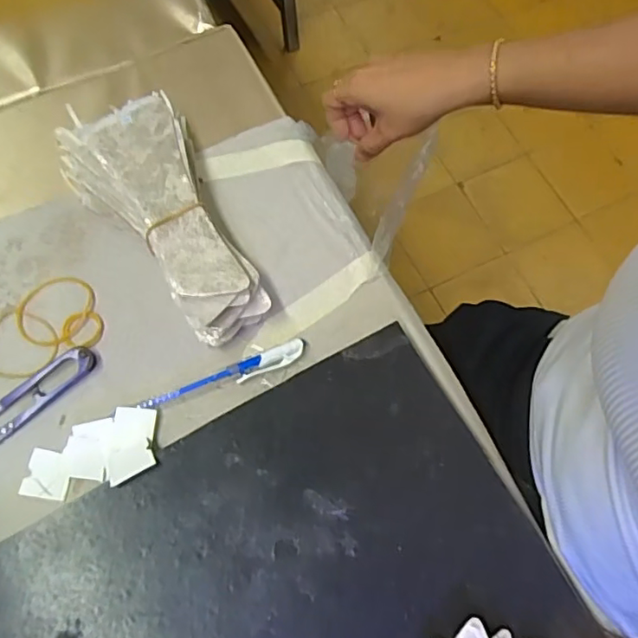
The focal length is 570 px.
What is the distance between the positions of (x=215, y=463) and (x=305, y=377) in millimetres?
73

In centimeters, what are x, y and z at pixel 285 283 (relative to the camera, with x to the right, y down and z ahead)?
(-2.3, -2.5, 39.3)

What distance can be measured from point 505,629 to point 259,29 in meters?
1.386

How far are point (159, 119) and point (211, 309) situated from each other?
0.148 metres

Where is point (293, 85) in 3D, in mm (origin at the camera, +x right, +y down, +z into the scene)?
(-65, -579, 1405)

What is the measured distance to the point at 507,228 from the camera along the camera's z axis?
134.0cm

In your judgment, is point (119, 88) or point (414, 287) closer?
point (119, 88)

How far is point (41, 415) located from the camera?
1.136ft

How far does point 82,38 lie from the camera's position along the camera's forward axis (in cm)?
46.4

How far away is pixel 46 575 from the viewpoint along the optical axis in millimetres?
302

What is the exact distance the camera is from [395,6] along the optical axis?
4.783 ft

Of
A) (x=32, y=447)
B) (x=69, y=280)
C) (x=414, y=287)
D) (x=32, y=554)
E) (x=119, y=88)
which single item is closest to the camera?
(x=32, y=554)

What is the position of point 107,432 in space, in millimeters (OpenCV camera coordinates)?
(-127, 68, 342)

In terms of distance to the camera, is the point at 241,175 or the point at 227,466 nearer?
the point at 227,466

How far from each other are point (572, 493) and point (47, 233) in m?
0.372

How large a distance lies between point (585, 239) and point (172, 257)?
46.27 inches

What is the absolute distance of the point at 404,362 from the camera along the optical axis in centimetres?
35.8

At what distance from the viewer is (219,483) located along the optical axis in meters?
0.325

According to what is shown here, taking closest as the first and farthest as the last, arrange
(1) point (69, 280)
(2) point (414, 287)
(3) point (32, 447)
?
(3) point (32, 447) < (1) point (69, 280) < (2) point (414, 287)

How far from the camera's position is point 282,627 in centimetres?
30.3

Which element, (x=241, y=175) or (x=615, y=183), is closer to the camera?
(x=241, y=175)

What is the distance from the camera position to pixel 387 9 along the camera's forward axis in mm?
1451

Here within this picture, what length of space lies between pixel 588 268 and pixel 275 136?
3.387ft
